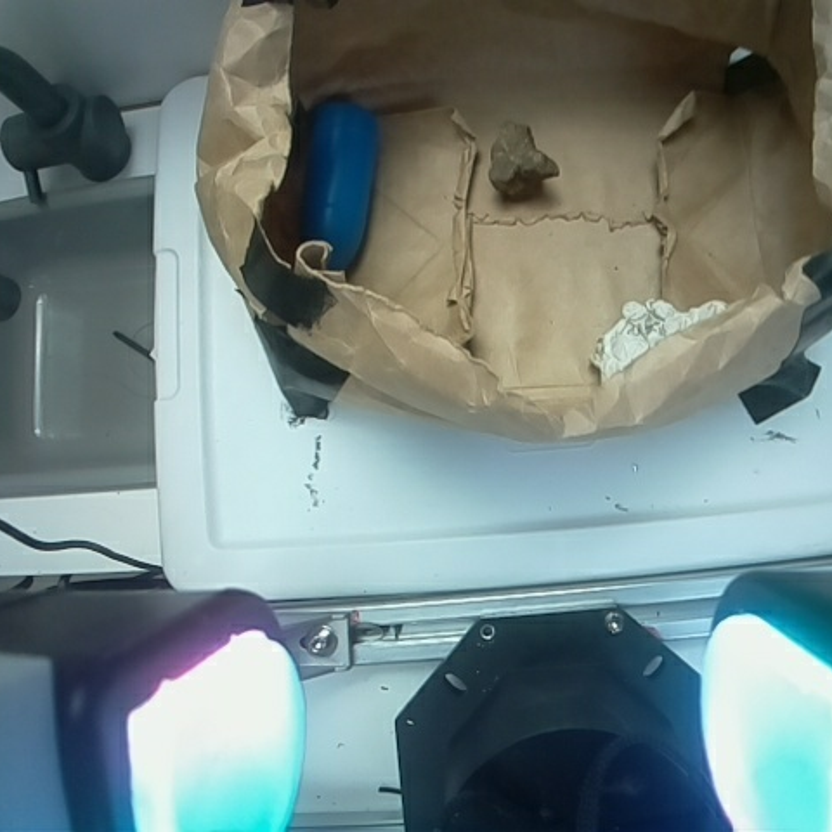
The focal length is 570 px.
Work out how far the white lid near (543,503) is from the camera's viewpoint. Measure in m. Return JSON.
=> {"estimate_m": 0.297}
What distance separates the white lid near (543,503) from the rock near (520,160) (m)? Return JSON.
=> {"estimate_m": 0.177}
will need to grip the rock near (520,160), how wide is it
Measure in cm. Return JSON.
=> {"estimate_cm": 2.9}
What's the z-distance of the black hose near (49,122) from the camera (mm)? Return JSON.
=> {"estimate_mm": 298}
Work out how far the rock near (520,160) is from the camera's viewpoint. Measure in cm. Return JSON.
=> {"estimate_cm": 29.0}
